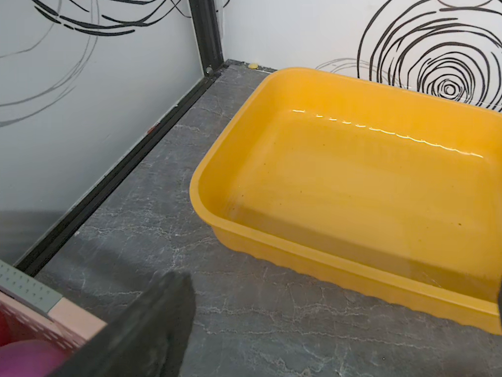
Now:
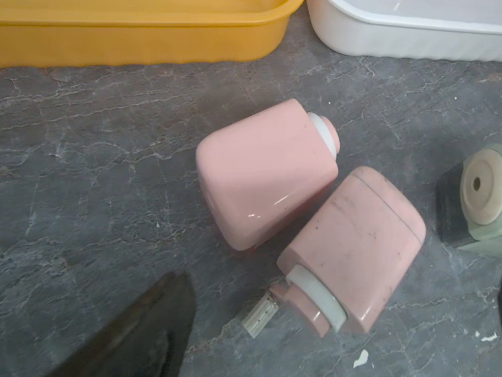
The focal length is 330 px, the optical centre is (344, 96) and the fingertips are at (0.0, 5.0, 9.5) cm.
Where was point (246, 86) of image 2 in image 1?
[488, 360]
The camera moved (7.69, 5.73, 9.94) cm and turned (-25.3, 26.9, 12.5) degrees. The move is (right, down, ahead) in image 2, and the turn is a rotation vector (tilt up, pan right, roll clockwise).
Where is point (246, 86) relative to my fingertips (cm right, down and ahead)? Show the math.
Match in image 1: (488, 360)
Lens distortion: small
With the camera's turn undone = (488, 360) rotated by (25.3, -26.9, -12.5) degrees = (339, 149)
Disparity in x = 339 − 246 = 93 px
Pixels from centre = 339 − 344 = -5 px
Depth = (focal length × move right − pixels from centre × move ahead) ÷ disparity = (330 × 7.69 − (-5) × 9.94) ÷ 93 = (2537.7 − (-49.7)) ÷ 93 = 2587.4 ÷ 93 = 27.8 cm
Right of the camera = (x − centre x) × depth ÷ focal length = (246 − 344) × 27.8 ÷ 330 = -8.3 cm
Down from the camera = (y − centre y) × depth ÷ focal length = (86 − 96) × 27.8 ÷ 330 = -0.8 cm
Offset = (right, down, depth) − fingertips = (-8.3, -0.8, 27.8) − (0.0, 5.0, 9.5) = (-8.3, -5.8, 18.3) cm
Between the fingers? no
